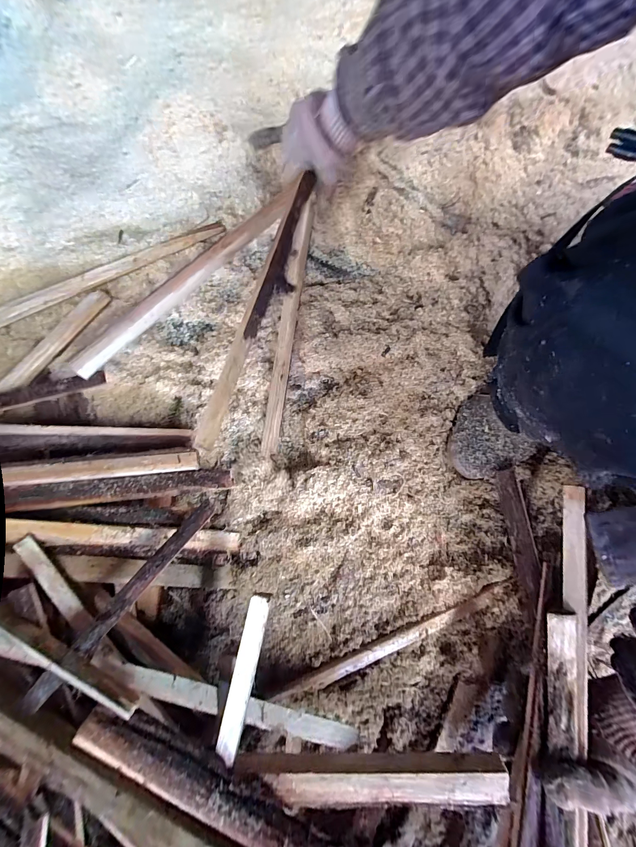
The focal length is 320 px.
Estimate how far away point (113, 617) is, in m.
0.298
